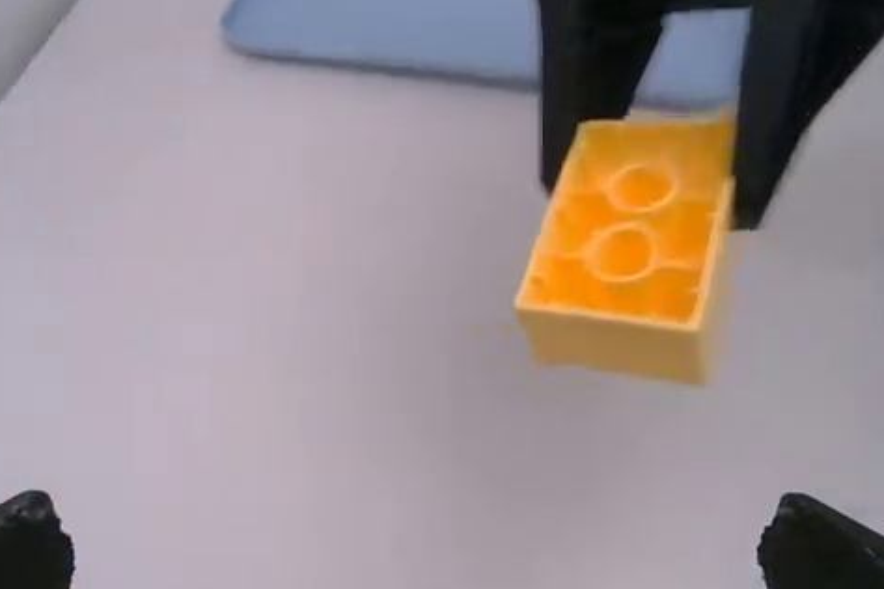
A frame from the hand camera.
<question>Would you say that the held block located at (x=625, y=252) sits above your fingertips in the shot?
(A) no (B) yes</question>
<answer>B</answer>
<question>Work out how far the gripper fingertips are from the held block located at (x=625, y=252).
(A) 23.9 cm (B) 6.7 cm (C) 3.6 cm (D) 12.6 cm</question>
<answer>B</answer>
